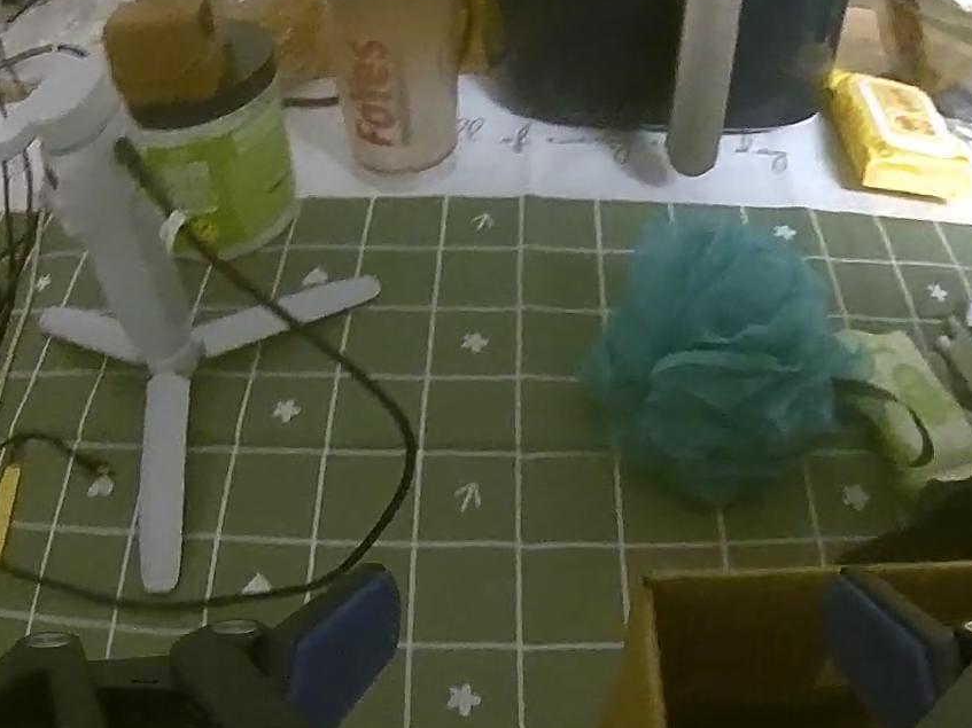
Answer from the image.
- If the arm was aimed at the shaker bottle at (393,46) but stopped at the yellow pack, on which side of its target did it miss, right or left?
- right
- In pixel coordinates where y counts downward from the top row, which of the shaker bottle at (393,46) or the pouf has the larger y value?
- the pouf
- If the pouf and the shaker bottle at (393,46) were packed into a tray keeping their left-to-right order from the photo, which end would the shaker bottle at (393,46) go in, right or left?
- left
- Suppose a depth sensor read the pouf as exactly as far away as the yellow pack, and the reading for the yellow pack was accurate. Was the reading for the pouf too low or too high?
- too high
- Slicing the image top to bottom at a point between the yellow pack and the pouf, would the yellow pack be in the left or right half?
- right
